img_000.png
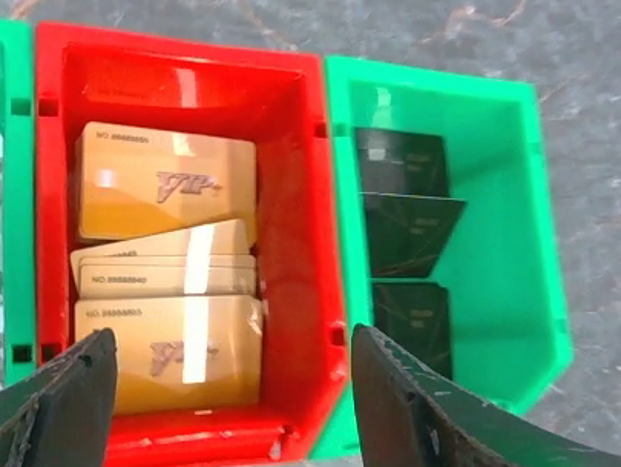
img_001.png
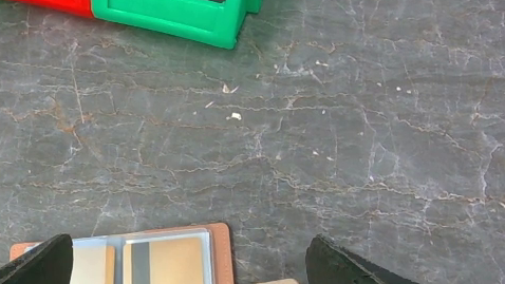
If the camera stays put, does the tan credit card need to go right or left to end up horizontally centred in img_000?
Right

